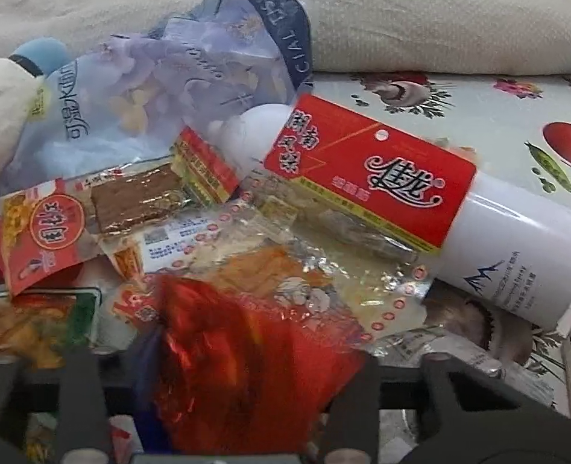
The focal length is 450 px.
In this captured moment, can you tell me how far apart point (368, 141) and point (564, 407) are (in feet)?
0.53

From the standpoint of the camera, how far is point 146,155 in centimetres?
29.3

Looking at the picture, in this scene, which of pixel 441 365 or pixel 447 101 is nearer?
pixel 441 365

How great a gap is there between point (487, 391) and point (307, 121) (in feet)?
0.57

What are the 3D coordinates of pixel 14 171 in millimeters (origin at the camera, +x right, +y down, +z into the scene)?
(-188, -43, 270)

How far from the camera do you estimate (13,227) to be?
234 millimetres

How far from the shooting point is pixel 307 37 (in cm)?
27.3

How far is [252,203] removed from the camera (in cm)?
23.7

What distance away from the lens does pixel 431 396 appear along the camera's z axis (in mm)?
77

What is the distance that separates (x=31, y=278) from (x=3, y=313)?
0.03m

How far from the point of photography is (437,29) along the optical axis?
38.2 cm

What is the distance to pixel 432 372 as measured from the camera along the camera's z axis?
8.5 cm

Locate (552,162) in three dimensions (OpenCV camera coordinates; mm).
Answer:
(210, -52, 301)

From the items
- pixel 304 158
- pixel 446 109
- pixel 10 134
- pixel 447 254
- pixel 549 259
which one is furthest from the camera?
pixel 446 109

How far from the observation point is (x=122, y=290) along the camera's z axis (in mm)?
197

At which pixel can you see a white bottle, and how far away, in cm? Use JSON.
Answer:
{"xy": [524, 249], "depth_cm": 18.1}

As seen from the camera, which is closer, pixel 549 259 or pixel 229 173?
pixel 549 259

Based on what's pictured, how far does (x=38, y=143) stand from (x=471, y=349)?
0.29 meters
